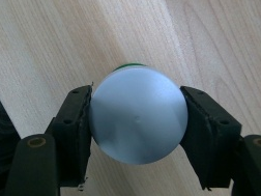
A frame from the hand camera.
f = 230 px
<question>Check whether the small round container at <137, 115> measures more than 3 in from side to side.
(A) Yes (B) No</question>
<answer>B</answer>
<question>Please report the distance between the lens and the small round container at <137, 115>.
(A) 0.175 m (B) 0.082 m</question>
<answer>B</answer>
